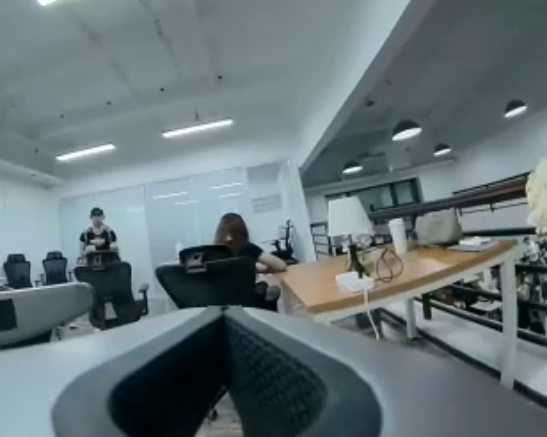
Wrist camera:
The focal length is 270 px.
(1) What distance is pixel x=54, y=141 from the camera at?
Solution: 4.30 metres
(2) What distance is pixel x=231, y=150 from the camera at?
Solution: 5.16 metres
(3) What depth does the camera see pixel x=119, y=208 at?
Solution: 4.89 metres
